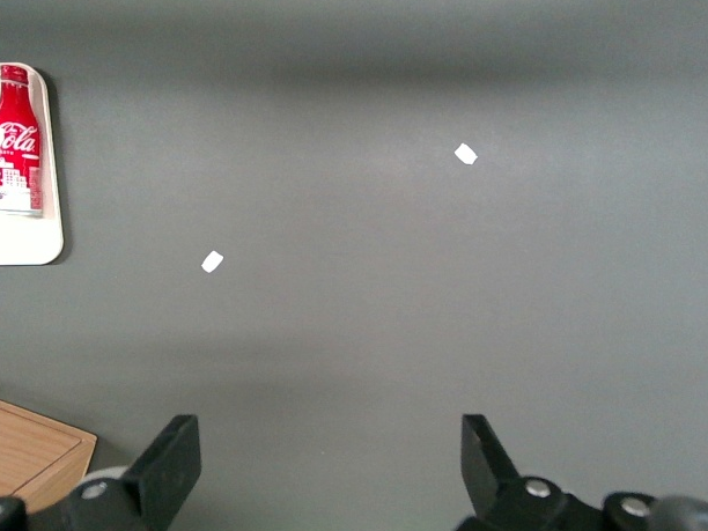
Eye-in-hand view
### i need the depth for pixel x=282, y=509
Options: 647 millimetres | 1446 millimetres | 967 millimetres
647 millimetres

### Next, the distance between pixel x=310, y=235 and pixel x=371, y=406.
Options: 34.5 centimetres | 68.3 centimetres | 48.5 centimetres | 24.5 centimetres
24.5 centimetres

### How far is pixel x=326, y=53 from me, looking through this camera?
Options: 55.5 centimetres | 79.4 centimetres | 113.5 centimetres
55.5 centimetres

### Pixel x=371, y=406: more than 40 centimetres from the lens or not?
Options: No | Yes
Yes

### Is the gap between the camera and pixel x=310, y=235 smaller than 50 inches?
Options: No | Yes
Yes

